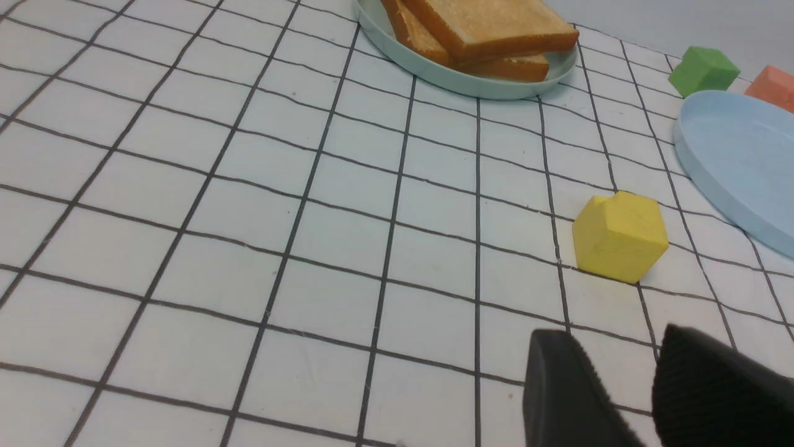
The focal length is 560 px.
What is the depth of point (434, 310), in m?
0.27
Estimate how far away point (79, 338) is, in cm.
21.3
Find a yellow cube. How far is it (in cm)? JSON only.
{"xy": [620, 236], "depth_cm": 29.6}
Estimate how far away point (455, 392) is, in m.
0.24
